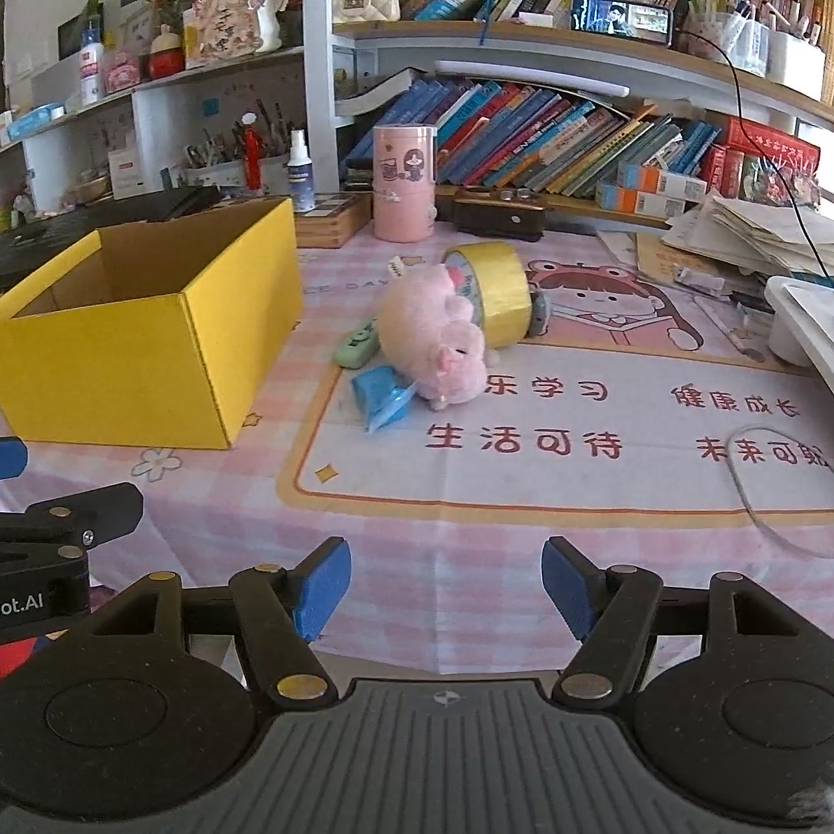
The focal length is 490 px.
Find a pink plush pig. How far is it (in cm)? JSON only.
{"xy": [432, 344], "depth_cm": 32.2}
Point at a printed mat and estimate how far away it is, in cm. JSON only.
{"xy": [591, 447], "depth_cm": 32.3}
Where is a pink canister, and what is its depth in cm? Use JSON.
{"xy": [405, 181], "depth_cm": 57.0}
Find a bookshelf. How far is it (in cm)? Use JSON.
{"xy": [591, 149], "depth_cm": 67.6}
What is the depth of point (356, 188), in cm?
71.6
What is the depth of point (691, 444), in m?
0.326
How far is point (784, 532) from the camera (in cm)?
26.1
